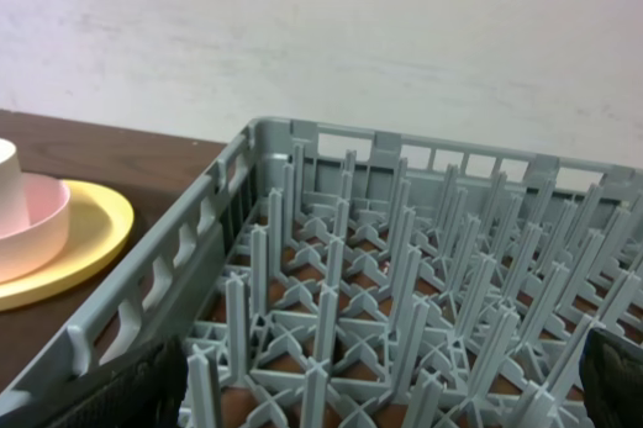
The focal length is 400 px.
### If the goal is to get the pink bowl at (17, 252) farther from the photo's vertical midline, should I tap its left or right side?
Right

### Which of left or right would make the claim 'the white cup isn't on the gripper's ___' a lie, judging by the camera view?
Left

